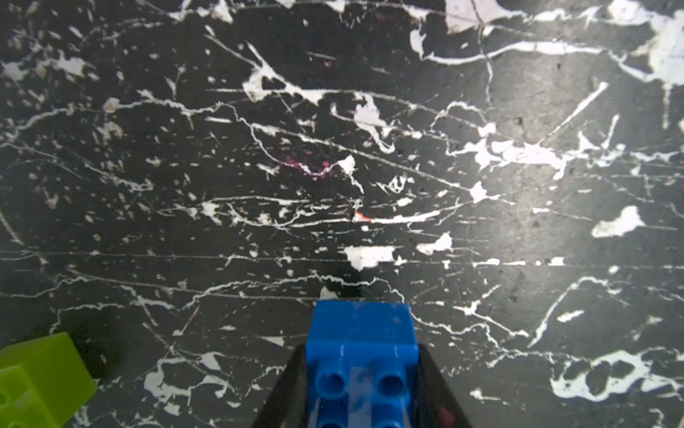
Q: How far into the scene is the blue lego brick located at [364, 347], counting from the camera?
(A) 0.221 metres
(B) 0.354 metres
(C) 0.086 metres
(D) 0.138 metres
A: (C)
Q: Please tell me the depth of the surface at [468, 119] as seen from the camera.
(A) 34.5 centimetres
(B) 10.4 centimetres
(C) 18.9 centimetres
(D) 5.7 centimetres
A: (B)
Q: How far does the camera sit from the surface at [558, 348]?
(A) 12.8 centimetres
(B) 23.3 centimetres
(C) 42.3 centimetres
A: (A)
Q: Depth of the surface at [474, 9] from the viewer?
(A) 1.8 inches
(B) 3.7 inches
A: (B)
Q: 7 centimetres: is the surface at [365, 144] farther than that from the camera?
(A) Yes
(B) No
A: (A)
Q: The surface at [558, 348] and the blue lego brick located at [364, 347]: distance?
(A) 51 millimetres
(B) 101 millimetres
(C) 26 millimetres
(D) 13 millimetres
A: (B)
